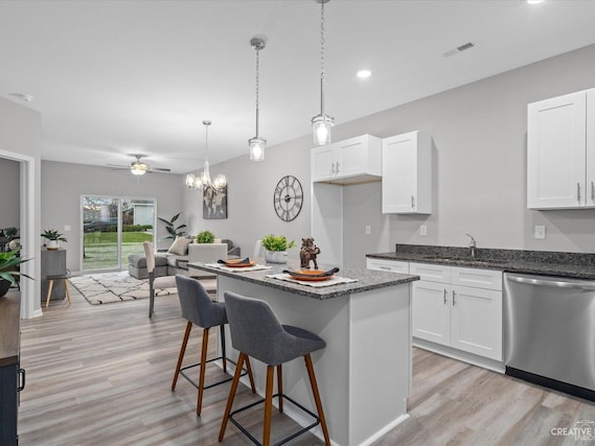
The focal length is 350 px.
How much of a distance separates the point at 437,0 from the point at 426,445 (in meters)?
2.79

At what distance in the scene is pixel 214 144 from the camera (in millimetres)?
6391

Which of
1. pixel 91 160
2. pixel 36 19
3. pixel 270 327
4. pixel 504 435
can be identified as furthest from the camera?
pixel 91 160

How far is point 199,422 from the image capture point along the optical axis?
224 centimetres

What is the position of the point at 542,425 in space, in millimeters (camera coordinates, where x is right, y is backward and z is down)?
(1526, -2199, 1265)

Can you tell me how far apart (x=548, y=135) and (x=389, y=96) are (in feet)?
5.50

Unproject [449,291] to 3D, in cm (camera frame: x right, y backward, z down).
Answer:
(141, -326, 64)

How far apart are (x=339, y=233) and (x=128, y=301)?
3.52 metres

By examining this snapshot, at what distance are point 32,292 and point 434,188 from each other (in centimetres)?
517

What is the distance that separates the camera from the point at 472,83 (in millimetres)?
3637

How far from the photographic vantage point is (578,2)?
238 centimetres

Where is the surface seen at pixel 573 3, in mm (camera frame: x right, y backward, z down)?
(1869, -2387, -1487)

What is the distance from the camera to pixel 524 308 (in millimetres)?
2776

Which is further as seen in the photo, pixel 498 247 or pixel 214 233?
pixel 214 233

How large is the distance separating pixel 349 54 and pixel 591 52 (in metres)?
1.98

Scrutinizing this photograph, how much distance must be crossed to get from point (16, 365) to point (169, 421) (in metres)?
1.33

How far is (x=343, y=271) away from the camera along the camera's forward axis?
8.13ft

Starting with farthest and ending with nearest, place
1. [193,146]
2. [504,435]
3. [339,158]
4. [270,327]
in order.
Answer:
1. [193,146]
2. [339,158]
3. [504,435]
4. [270,327]

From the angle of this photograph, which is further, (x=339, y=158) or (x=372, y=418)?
(x=339, y=158)

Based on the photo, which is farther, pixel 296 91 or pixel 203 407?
pixel 296 91

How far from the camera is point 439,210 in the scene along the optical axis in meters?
3.91

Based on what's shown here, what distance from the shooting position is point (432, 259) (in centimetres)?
349

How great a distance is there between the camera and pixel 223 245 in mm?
4980
